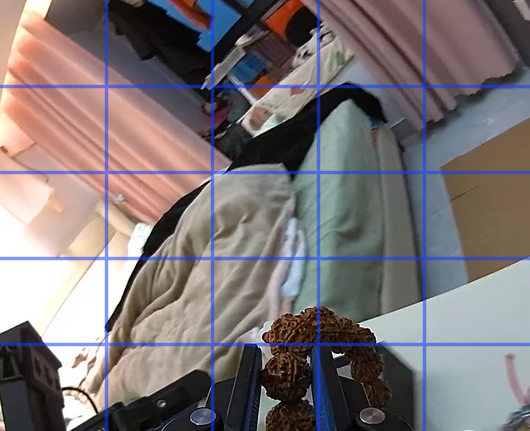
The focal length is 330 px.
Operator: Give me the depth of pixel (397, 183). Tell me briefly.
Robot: About 1.07 m.
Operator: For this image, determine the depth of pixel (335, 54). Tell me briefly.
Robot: Close to 1.47 m.
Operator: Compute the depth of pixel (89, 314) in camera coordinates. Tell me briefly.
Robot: About 1.89 m from the camera.
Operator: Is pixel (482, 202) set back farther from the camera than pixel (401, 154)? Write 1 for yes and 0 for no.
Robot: 0
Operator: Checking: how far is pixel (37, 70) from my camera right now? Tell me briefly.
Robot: Approximately 1.72 m.
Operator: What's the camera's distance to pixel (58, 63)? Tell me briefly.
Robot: 1.69 m or so.
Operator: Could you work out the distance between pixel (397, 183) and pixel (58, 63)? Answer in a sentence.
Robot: It's about 2.14 m.
